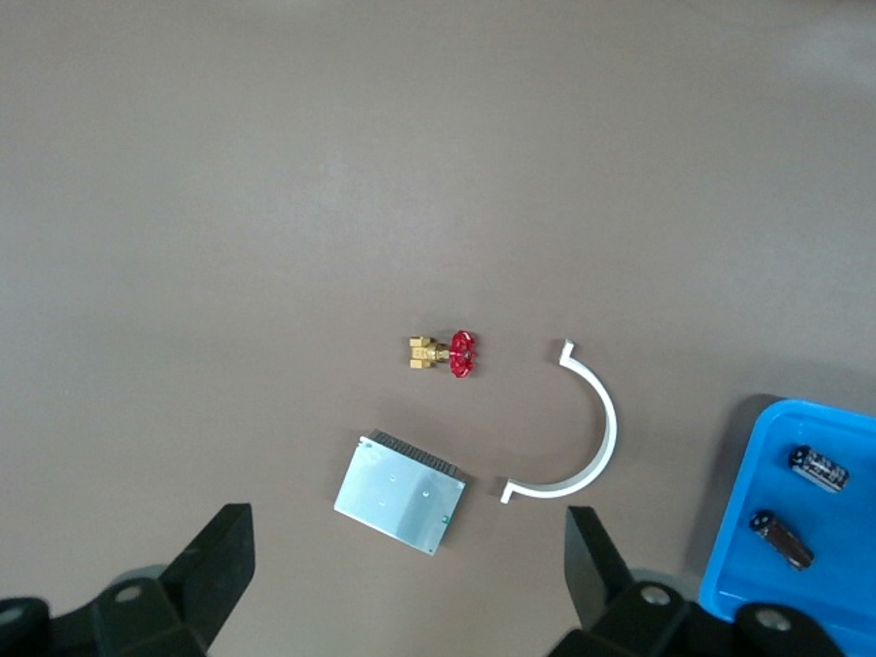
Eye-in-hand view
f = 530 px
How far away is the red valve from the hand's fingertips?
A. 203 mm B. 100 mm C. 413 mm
C
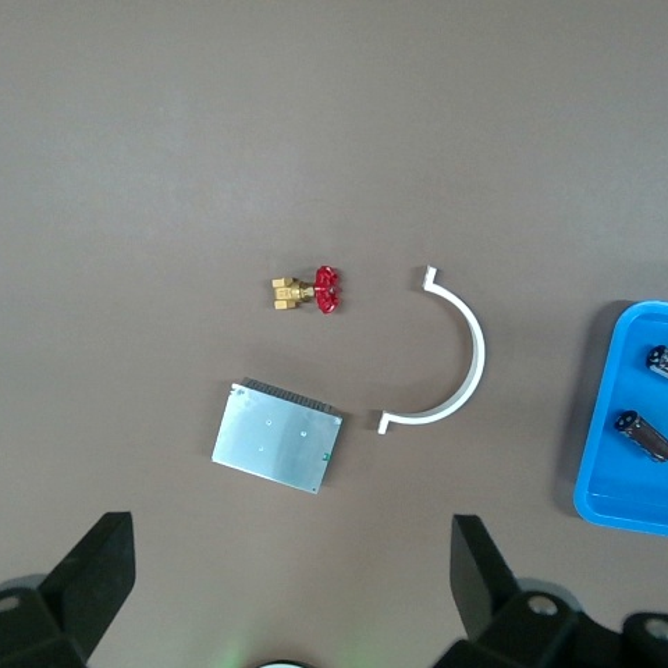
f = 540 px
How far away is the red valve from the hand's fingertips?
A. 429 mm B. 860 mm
A
